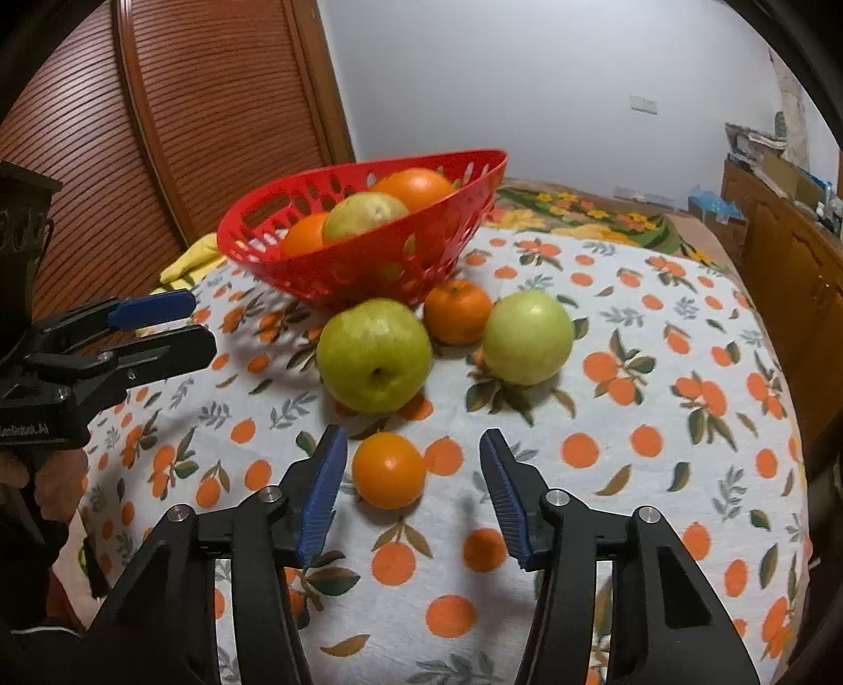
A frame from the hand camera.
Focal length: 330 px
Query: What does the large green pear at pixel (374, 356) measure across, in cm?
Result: 6.1 centimetres.
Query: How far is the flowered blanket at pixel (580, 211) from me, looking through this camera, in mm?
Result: 971 millimetres.
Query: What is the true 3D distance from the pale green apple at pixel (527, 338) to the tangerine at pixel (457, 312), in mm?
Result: 54 millimetres.
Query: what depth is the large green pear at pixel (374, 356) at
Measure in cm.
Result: 15.2 centimetres.
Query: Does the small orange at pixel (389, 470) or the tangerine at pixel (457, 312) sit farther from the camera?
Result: The tangerine.
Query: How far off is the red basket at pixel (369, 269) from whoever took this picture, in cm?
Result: 17.9 centimetres.
